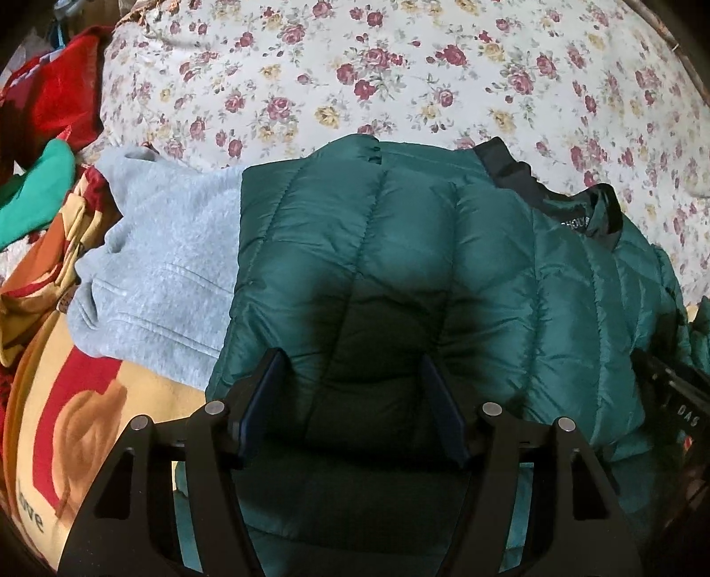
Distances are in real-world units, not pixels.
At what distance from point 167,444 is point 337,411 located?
0.225 feet

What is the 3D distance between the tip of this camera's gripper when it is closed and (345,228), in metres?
0.066

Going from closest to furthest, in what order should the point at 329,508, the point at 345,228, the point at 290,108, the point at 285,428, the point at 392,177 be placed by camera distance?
the point at 329,508
the point at 285,428
the point at 345,228
the point at 392,177
the point at 290,108

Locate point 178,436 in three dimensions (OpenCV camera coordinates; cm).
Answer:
(-5.3, 4.4, 6.3)

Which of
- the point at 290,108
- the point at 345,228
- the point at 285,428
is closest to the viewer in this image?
the point at 285,428

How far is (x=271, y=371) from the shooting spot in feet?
0.316

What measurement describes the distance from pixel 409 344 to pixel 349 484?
0.065m

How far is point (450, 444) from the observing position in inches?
2.82

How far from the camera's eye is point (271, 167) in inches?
6.57

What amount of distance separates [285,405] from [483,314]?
0.318ft

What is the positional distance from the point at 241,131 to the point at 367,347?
26.8cm

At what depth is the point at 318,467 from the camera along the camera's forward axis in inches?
3.74

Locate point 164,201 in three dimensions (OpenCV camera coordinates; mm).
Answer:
(-182, -87, 211)

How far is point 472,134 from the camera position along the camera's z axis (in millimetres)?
209

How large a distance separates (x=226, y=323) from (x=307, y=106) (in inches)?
8.63

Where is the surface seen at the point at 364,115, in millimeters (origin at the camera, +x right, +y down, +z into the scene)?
(13, -165, 220)

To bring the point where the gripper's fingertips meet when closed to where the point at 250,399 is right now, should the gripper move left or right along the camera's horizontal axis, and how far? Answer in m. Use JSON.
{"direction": "left", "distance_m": 0.032}

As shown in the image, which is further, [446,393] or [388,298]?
[388,298]

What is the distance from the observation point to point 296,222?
0.135 meters

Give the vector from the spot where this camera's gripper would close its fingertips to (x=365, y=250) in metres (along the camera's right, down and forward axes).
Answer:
(0.007, -0.054, 0.001)

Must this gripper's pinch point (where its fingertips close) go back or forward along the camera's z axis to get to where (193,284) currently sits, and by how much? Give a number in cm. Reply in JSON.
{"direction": "forward", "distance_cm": 3.0}

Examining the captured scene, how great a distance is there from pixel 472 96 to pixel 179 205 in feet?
0.968

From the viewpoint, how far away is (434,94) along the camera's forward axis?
20.3 centimetres

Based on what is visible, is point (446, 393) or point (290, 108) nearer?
point (446, 393)

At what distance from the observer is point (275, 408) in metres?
0.106

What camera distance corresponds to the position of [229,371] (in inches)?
4.28

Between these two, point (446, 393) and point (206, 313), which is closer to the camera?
point (446, 393)
